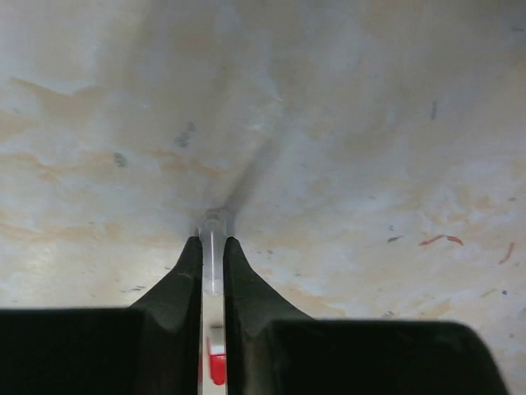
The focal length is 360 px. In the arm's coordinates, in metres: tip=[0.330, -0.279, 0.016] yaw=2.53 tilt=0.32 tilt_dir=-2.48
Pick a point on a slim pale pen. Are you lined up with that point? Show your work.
Slim pale pen: pixel (213, 248)
Spot straight below the gripper: (212, 236)
Offset right in the image ≈ 0.000 m
Offset up in the image ≈ -0.001 m
Image right, in the arm's axes = (cos(yaw), sin(yaw)) = (cos(2.53), sin(2.53)) = (-0.819, 0.574)
Image up, in the arm's axes = (-sin(yaw), cos(yaw)) = (-0.574, -0.819)
Move = offset right * image right + offset up * image up = 0.000 * (-0.819, 0.574) + (-0.001) * (-0.574, -0.819) = (0.001, 0.001) m
New position = tip + move = (0.330, -0.279) + (0.001, 0.001) = (0.331, -0.278) m
Length of the move = sqrt(0.001^2 + 0.001^2) = 0.001 m
Lined up (within 0.02 m)? 0.001 < 0.02, so yes
